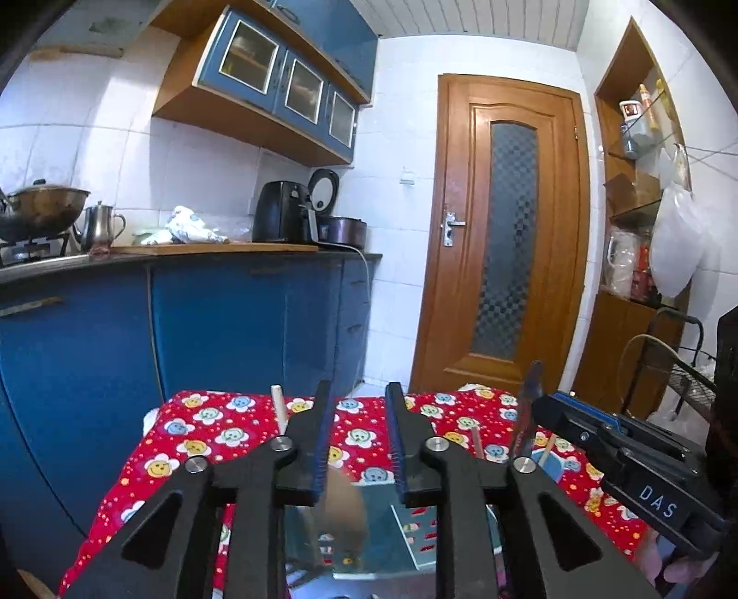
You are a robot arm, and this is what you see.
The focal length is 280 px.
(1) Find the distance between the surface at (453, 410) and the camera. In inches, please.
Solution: Roughly 16.1 in from the viewpoint.
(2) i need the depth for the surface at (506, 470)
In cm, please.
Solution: Roughly 6.9 cm.
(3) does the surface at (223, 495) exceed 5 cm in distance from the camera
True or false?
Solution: true
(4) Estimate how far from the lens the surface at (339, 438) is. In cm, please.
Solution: It's roughly 33.0 cm from the lens.
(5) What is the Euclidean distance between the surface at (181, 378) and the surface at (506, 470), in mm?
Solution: Close to 692 mm.
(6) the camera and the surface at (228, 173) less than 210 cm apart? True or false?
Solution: true
